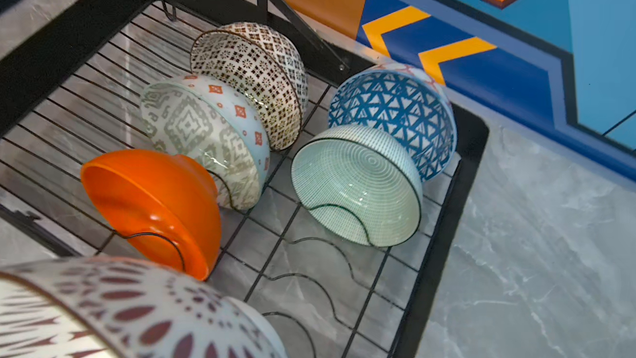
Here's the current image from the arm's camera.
In comparison to the orange bowl at (150, 191), how is the dish rack at (50, 110) placed relative to the camera: closer or farther?
Farther.
In this image, would the dish rack at (50, 110) be right or left of the orange bowl at (150, 191)?
Left.
Hey, quick question: would the orange bowl at (150, 191) be narrow enough for the gripper if the fingers open to 7 cm? Answer yes or no.
No.
can you tell me if the orange bowl at (150, 191) is down or up from the dish rack at (50, 110) in the picture?
Down.
